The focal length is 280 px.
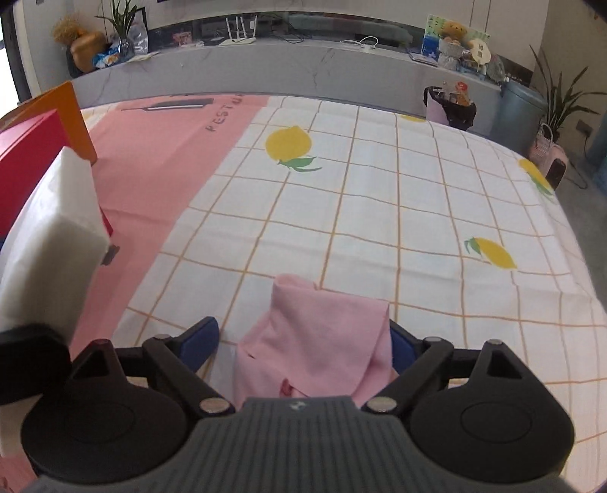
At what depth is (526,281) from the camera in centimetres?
16.7

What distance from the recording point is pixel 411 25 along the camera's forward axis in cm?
108.3

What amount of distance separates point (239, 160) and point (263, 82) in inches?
54.97

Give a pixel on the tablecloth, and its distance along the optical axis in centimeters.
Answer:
(380, 212), 21.1 centimeters

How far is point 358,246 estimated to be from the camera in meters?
0.189

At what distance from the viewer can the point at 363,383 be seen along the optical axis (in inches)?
4.19

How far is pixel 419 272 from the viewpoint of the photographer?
0.176 metres

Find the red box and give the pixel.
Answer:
[23, 159]

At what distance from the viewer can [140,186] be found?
23.2cm

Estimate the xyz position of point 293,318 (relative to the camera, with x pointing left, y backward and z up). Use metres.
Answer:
(0.003, -0.126, -0.028)

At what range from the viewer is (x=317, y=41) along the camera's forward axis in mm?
1220

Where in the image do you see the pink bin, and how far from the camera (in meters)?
[449, 108], 0.912 meters

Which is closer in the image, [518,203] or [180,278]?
[180,278]

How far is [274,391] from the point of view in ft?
0.344

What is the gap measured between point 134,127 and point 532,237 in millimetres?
482

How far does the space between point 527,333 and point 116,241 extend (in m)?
0.311

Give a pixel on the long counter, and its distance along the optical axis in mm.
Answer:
(304, 64), 1224 mm

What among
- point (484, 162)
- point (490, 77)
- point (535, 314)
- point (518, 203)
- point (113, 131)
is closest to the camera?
point (535, 314)

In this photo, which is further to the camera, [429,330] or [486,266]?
[486,266]

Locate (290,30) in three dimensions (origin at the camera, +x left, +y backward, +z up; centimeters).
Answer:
(5.5, -126.3, 129.8)

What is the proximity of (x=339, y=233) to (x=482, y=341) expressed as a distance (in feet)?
0.400
